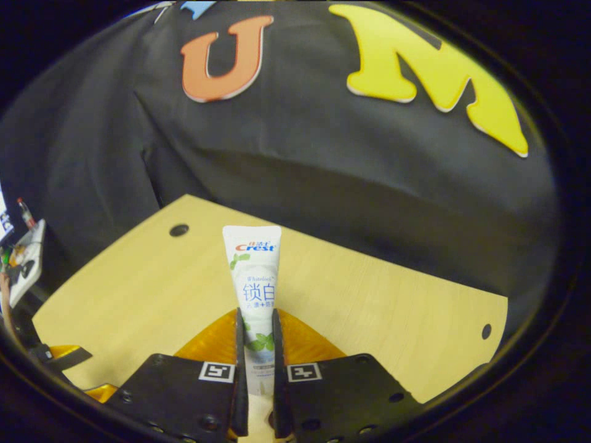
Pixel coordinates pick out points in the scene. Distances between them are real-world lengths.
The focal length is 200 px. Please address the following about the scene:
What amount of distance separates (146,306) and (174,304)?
2.06 inches

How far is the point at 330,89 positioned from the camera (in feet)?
0.79

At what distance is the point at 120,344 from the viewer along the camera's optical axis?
144 mm

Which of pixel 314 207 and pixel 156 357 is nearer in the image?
pixel 156 357

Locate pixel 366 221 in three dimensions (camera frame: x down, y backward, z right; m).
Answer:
(-0.001, -0.353, 0.134)

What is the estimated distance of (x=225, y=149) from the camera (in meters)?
0.38

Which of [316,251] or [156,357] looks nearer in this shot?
[156,357]

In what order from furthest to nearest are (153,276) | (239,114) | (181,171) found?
(181,171) → (239,114) → (153,276)

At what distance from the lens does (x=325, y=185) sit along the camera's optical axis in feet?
1.08

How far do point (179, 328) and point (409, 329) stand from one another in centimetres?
33.2

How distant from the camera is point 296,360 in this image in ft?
0.24

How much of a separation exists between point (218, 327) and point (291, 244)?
0.25 metres

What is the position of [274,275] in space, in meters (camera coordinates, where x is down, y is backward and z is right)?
(0.041, -0.129, -0.013)

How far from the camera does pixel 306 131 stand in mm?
292

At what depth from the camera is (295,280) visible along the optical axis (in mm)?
286

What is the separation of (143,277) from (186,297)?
0.344 ft

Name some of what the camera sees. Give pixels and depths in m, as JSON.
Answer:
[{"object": "toothpaste tube", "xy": [253, 271], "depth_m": 0.124}]

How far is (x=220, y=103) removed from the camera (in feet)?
1.06
